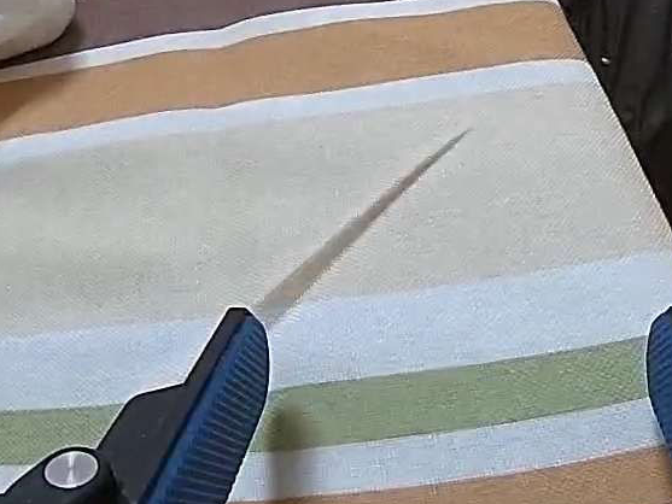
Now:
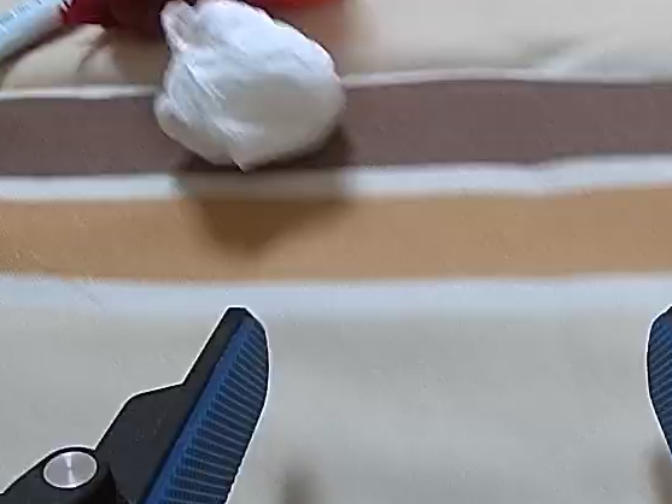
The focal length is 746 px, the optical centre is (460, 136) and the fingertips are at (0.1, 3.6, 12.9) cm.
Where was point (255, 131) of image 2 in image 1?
out of view
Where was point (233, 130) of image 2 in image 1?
out of view
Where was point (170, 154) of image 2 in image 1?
out of view
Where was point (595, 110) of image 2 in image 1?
out of view
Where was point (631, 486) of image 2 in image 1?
[262, 257]
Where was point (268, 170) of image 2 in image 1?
[18, 60]
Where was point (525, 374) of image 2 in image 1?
[184, 178]
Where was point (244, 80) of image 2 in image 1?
out of view
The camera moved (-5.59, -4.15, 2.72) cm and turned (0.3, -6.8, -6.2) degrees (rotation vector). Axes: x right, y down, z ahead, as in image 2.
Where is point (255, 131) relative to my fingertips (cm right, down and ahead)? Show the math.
Match in image 1: out of view, so can't triangulate
Depth by eye ≈ 15.5 cm
Right of the camera = (x - centre x) · depth / focal length = (255 - 460) · 15.5 / 746 = -4.3 cm
Down from the camera = (y - centre y) · depth / focal length = (131 - 136) · 15.5 / 746 = -0.1 cm
Offset = (right, down, depth) - fingertips = (-4.3, -0.1, 15.5) - (0.1, 3.6, 12.9) = (-4.4, -3.7, 2.6) cm
Is that point where the fingertips would close? no
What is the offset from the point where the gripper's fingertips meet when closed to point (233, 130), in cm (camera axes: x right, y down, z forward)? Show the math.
Match in image 1: out of view, so can't triangulate
Depth by eye ≈ 15.2 cm
Right of the camera ≈ -4.8 cm
Down from the camera ≈ -0.1 cm
Offset = (right, down, depth) - fingertips = (-4.8, -0.1, 15.2) - (0.1, 3.6, 12.9) = (-4.9, -3.7, 2.3) cm
Is that point where the fingertips would close? no
